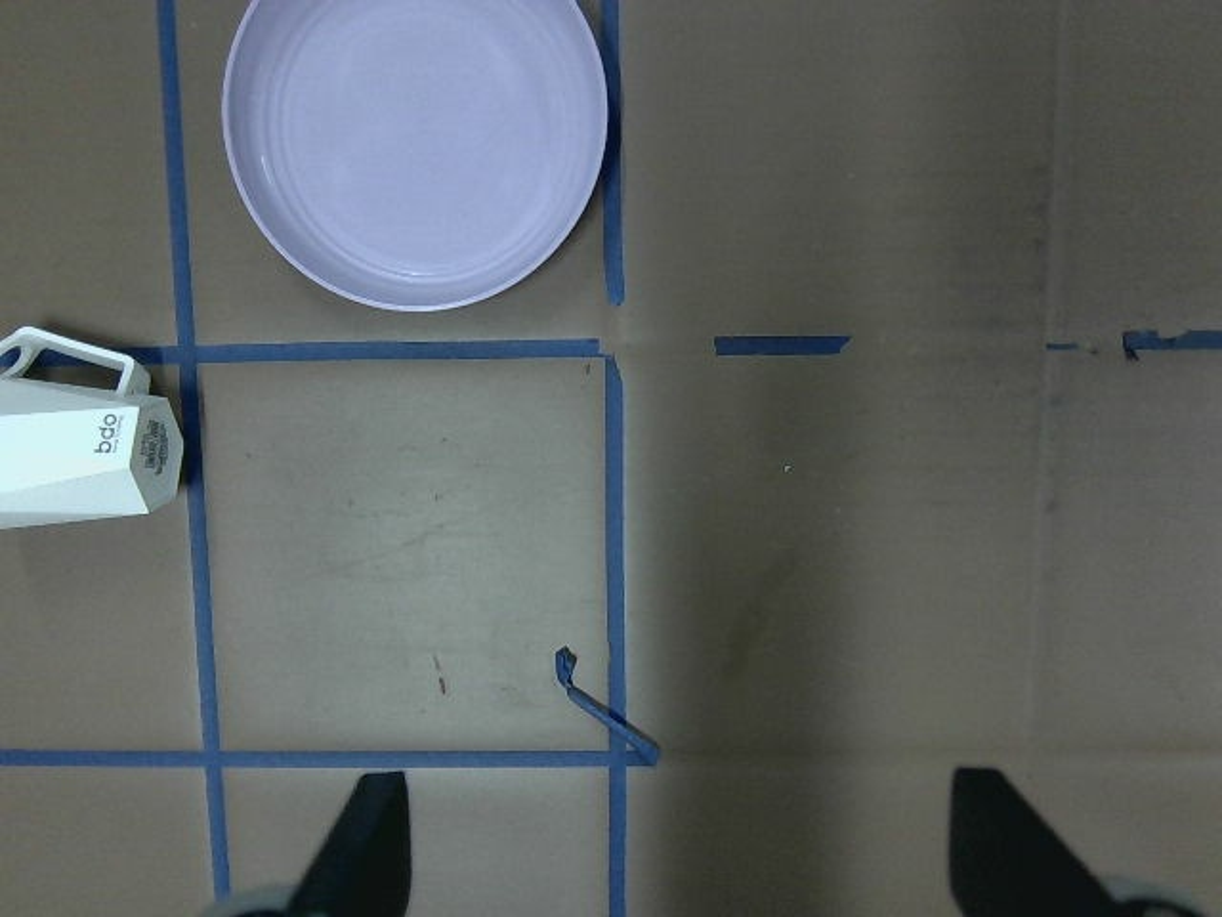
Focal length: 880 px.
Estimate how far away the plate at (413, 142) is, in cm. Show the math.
Physical size ≈ 19.5 cm
Edges: (228, 155), (602, 155)
Apparent size = 602 - 228 = 374 px
Depth = focal length · physical size / apparent size = 880 · 19.5 / 374 = 45.9 cm
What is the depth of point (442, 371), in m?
0.493
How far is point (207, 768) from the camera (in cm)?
52.6
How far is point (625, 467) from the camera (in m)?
0.497
